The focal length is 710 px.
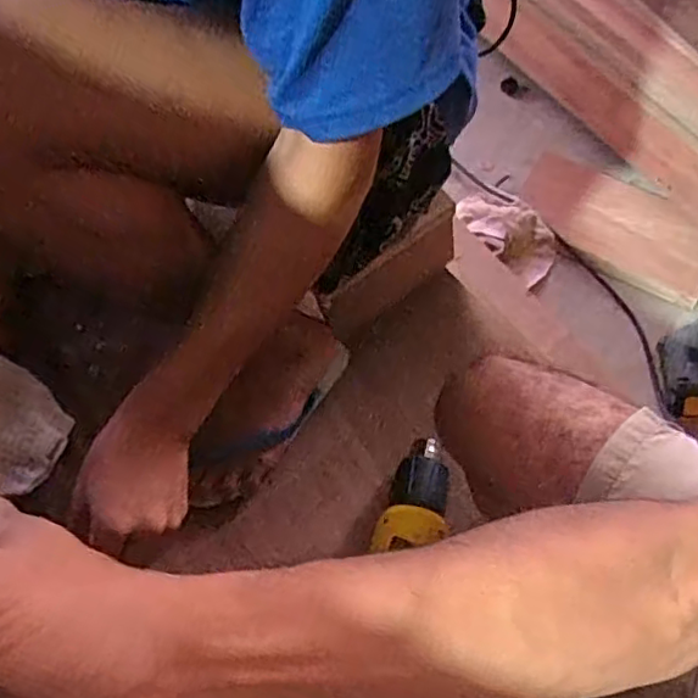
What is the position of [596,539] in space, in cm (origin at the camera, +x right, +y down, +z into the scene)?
(11.3, 8.7, 30.9)

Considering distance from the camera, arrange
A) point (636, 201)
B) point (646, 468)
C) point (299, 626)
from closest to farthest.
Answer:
1. point (299, 626)
2. point (646, 468)
3. point (636, 201)

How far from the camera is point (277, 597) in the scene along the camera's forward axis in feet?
0.914

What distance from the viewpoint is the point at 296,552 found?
0.817 meters

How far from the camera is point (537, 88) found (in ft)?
3.759

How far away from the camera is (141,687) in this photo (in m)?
0.253

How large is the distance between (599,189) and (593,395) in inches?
23.14

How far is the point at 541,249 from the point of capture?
1025 mm

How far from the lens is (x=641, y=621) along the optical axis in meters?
0.299

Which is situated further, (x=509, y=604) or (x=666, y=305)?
(x=666, y=305)

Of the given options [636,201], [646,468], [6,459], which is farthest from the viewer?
[636,201]

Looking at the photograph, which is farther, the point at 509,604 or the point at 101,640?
the point at 509,604

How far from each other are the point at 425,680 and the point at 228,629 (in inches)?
3.31

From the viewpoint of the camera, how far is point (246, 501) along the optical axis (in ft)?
2.637

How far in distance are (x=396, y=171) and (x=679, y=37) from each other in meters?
0.456

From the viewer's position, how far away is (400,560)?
302 mm

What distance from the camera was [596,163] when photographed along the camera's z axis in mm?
1064

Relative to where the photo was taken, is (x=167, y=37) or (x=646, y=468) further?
(x=167, y=37)

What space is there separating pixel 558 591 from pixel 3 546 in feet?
0.699

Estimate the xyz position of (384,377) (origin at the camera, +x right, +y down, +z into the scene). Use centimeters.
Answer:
(4.6, 3.6, 87.7)

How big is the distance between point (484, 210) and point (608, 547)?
815 mm

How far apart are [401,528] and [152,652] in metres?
0.461

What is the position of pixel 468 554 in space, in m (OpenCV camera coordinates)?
(0.052, 0.090, 0.300)
